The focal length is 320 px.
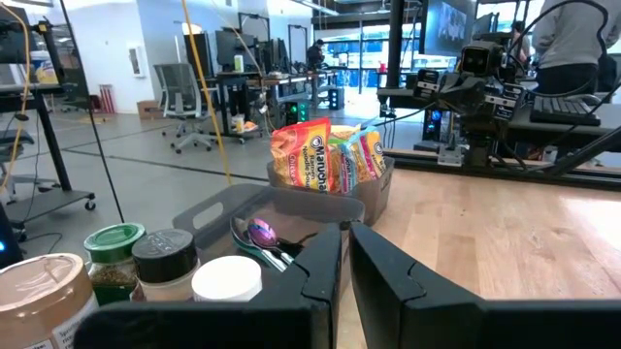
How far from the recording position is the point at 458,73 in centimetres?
53.8

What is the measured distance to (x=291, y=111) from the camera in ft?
15.114

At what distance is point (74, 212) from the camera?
251.5 centimetres

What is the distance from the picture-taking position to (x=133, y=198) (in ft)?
8.638

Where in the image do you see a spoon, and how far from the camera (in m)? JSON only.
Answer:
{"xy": [260, 234], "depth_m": 0.422}

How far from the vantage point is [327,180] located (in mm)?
487

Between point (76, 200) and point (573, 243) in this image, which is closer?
point (573, 243)

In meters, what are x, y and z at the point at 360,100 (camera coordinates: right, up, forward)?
(0.730, 1.193, 4.842)

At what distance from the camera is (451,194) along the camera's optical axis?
0.568m

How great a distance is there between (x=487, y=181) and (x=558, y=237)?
20.7 centimetres

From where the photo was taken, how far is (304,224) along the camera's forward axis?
47.9cm

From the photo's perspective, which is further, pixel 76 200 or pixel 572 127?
pixel 76 200

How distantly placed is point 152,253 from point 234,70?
15.504 feet

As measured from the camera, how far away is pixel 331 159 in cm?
49.6

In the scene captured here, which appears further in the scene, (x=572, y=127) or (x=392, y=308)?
(x=572, y=127)

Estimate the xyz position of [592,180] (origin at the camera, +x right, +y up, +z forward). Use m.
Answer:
(0.530, -0.006, 0.590)

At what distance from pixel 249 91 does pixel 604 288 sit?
470.6cm

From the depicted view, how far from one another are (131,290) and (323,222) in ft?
0.923
